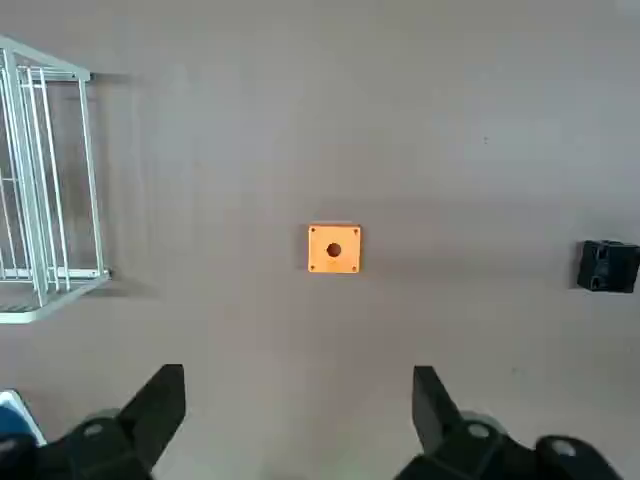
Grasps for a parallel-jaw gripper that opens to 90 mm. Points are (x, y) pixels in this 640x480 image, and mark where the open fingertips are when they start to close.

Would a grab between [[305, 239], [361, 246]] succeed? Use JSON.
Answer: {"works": true}

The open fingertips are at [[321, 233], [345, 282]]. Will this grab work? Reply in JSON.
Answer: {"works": false, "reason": "finger_hits_object"}

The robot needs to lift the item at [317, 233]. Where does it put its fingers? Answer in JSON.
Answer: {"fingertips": [[304, 245], [362, 246]]}

